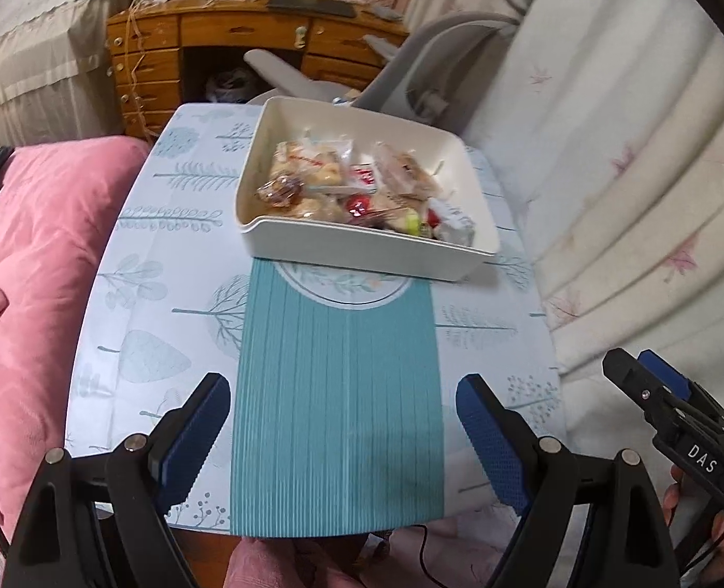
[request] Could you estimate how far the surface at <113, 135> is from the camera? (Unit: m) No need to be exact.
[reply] 1.05 metres.
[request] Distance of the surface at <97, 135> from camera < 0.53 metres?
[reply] No.
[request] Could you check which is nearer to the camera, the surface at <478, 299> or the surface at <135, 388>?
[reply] The surface at <135, 388>.
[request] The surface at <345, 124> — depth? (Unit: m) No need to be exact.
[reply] 0.46 metres.
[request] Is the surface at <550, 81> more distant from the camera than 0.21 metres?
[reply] Yes.
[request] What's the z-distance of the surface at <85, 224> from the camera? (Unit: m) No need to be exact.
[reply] 0.45 metres.
